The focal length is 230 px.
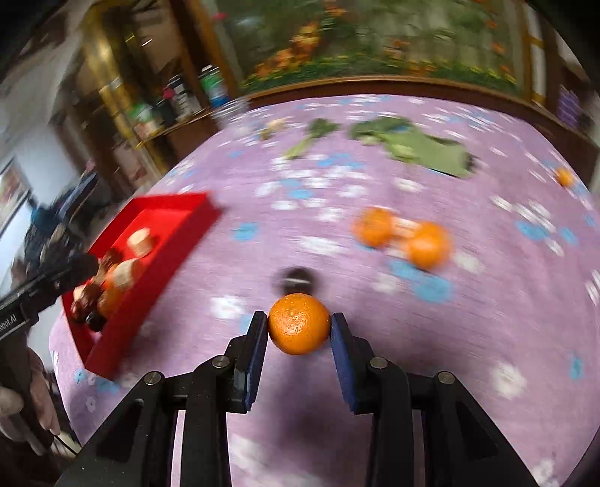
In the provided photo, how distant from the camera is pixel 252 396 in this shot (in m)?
0.070

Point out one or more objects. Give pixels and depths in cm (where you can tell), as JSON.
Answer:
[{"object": "dark plum", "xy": [298, 281], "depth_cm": 15.6}, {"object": "single small tangerine", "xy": [564, 176]}, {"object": "red tray", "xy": [171, 240], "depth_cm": 20.9}, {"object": "orange tangerine", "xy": [299, 324], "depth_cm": 10.8}]

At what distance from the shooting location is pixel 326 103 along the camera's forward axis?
0.493 meters

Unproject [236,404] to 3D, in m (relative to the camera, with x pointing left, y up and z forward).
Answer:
(0.020, -0.048, 0.063)

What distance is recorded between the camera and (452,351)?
0.111m

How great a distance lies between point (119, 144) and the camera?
10.311ft

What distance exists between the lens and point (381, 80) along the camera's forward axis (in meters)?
0.842

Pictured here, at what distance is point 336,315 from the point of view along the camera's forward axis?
0.112 m

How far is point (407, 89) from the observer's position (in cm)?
82.0

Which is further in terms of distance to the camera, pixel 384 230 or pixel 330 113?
pixel 330 113

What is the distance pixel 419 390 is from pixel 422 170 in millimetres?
248

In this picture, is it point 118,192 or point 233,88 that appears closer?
point 233,88

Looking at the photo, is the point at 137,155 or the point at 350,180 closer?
the point at 350,180

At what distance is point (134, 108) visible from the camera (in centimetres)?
126.1

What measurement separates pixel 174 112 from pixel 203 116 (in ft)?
1.182

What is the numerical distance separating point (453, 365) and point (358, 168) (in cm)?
23.1

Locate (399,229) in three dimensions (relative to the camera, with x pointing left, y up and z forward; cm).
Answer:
(-8.8, 2.6, 18.3)

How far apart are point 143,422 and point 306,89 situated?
139.1 centimetres
